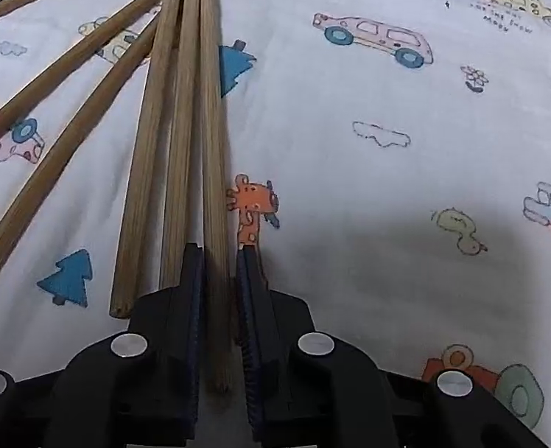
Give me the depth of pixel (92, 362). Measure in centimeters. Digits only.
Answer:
7.6
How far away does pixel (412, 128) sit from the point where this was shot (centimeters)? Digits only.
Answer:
16.3
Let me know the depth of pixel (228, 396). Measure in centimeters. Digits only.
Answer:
11.3
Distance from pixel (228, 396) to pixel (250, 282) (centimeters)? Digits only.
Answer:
3.2
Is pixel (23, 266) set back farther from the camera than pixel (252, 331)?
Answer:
yes
